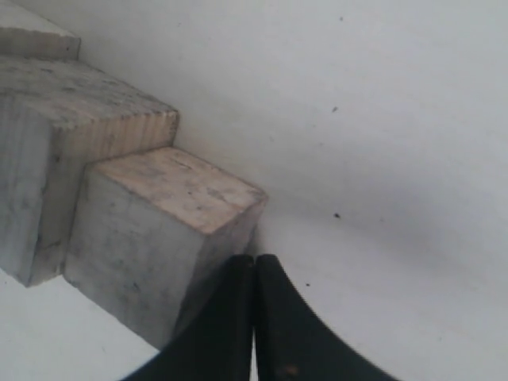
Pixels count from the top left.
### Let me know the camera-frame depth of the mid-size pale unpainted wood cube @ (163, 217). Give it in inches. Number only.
3.8

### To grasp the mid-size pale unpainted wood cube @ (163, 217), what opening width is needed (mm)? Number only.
43

